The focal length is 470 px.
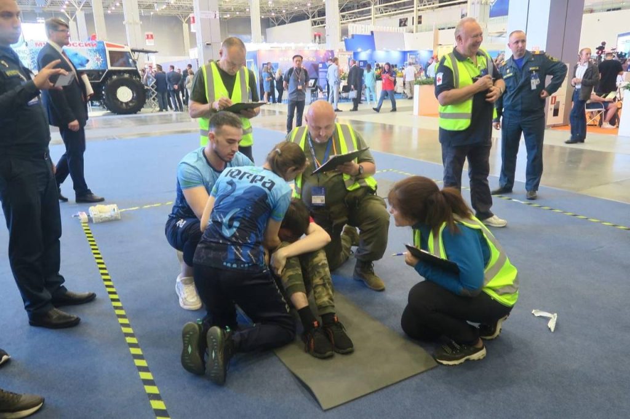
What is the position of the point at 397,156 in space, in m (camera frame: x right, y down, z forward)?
(1.24, -0.80, 7.11)

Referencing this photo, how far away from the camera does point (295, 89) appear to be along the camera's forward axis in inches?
386

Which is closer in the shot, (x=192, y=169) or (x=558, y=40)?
(x=192, y=169)

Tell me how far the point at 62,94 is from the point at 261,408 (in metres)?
3.85

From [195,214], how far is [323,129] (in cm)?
91

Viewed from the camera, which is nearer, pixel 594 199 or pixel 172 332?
pixel 172 332

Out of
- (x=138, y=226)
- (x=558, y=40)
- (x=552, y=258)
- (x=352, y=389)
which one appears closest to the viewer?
(x=352, y=389)

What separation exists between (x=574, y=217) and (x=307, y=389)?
3268mm

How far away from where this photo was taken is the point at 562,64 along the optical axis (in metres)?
4.77

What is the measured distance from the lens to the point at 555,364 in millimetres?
2143

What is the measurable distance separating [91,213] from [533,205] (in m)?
4.21

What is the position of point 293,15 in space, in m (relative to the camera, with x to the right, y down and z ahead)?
(-1.83, -16.24, 39.28)

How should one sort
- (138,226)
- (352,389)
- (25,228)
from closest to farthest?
(352,389) → (25,228) → (138,226)

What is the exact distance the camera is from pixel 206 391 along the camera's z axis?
202 cm

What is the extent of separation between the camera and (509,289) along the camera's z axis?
7.03ft

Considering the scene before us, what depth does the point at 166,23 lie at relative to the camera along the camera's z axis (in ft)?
119

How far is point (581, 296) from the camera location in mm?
2771

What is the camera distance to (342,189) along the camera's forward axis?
300cm

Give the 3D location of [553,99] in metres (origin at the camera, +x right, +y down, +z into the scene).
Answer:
(4.87, -2.24, 9.59)

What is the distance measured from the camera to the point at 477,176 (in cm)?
402

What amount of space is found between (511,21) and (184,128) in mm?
7615

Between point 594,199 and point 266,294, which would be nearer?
point 266,294

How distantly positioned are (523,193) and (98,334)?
431cm
